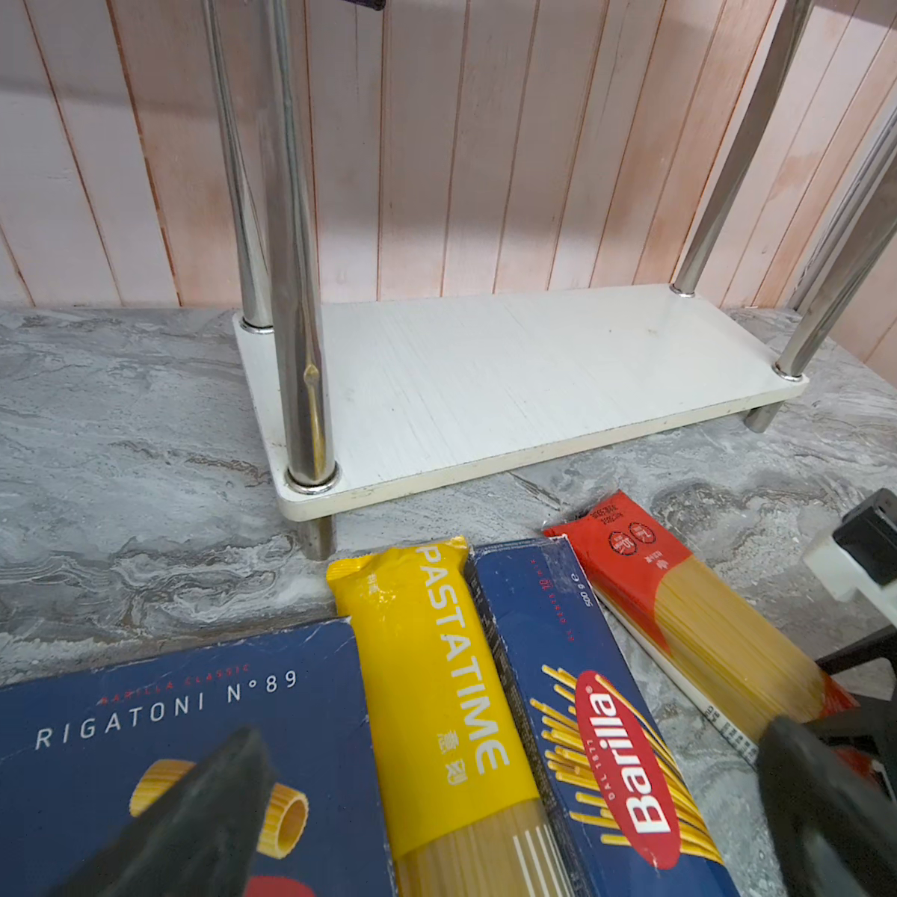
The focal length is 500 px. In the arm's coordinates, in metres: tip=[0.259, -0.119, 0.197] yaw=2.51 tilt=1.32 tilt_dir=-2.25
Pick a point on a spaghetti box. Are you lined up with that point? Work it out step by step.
Spaghetti box: pixel (555, 660)
Spot straight below the gripper: below the image
Error right in the image ≈ 0.053 m
Error up in the image ≈ 0.101 m
Image right, in the arm's axes = (cos(yaw), sin(yaw)) = (cos(2.51), sin(2.51)) = (-0.807, 0.590)
Image up, in the arm's axes = (-sin(yaw), cos(yaw)) = (-0.590, -0.807)
Move = error right × image right + error up × image up = 0.053 × (-0.807, 0.590) + 0.101 × (-0.590, -0.807) = (-0.102, -0.050) m
New position = tip + move = (0.259, -0.119) + (-0.102, -0.050) = (0.157, -0.169) m
Length of the move = √((-0.102)² + (-0.050)²) = 0.114 m
Lined up (within 0.02 m)? 0.114 ≥ 0.02, so no
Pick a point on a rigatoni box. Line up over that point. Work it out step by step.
Rigatoni box: pixel (158, 722)
Spot straight below the gripper: below the image
Error right in the image ≈ -0.114 m
Error up in the image ≈ 0.046 m
Image right, in the arm's axes = (cos(yaw), sin(yaw)) = (cos(2.51), sin(2.51)) = (-0.807, 0.590)
Image up, in the arm's axes = (-sin(yaw), cos(yaw)) = (-0.590, -0.807)
Move = error right × image right + error up × image up = -0.114 × (-0.807, 0.590) + 0.046 × (-0.590, -0.807) = (0.065, -0.104) m
New position = tip + move = (0.259, -0.119) + (0.065, -0.104) = (0.324, -0.223) m
Length of the move = √(0.065² + (-0.104)²) = 0.123 m
Lined up before moving (within 0.02 m)? 0.123 ≥ 0.02, so no
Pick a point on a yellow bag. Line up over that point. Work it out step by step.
Yellow bag: pixel (437, 660)
Spot straight below the gripper: below the image
Error right in the image ≈ -0.011 m
Error up in the image ≈ 0.098 m
Image right, in the arm's axes = (cos(yaw), sin(yaw)) = (cos(2.51), sin(2.51)) = (-0.807, 0.590)
Image up, in the arm's axes = (-sin(yaw), cos(yaw)) = (-0.590, -0.807)
Move = error right × image right + error up × image up = -0.011 × (-0.807, 0.590) + 0.098 × (-0.590, -0.807) = (-0.049, -0.086) m
New position = tip + move = (0.259, -0.119) + (-0.049, -0.086) = (0.210, -0.205) m
Length of the move = √((-0.049)² + (-0.086)²) = 0.099 m
Lined up before moving (within 0.02 m)? 0.099 ≥ 0.02, so no
